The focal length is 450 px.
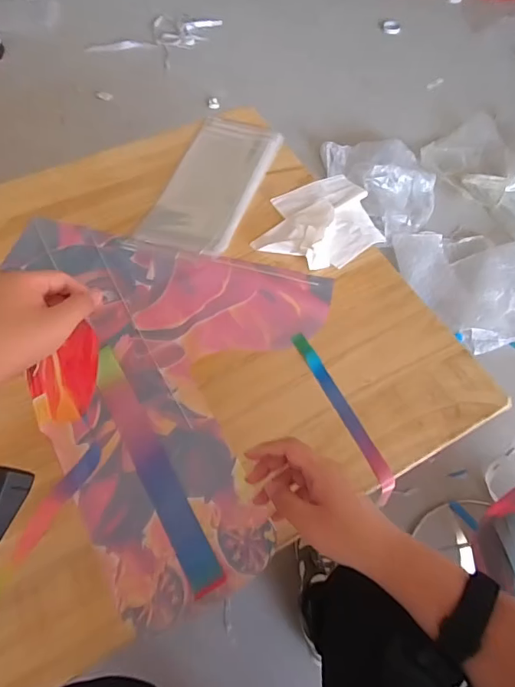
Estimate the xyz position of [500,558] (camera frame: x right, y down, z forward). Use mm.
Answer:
(331, 293, 609)

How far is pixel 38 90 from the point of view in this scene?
1731 millimetres

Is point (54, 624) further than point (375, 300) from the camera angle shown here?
No

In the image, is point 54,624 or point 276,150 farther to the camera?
point 276,150

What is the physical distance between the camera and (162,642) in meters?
0.77

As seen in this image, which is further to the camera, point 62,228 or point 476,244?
point 476,244

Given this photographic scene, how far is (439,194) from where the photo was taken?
1496 millimetres

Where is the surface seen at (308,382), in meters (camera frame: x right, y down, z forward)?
(0.071, 0.054, 0.630)

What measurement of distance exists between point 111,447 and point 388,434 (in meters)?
0.37

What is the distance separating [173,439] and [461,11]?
7.374 feet

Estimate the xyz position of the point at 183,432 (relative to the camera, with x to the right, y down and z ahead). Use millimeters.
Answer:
(-97, 116, 592)

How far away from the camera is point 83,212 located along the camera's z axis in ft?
2.56

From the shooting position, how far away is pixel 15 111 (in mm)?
1679

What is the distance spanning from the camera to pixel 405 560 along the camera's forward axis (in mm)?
376

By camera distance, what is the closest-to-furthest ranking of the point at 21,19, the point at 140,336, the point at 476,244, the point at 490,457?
1. the point at 140,336
2. the point at 490,457
3. the point at 476,244
4. the point at 21,19

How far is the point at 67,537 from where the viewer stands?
52.9 centimetres

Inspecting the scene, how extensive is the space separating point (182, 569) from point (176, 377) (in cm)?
24.4

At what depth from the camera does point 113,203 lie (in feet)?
2.61

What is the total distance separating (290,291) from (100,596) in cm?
47.1

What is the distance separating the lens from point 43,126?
5.422 feet

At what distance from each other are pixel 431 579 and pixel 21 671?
16.61 inches

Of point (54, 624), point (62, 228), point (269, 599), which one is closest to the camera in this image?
point (54, 624)

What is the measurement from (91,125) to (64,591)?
1.67 meters
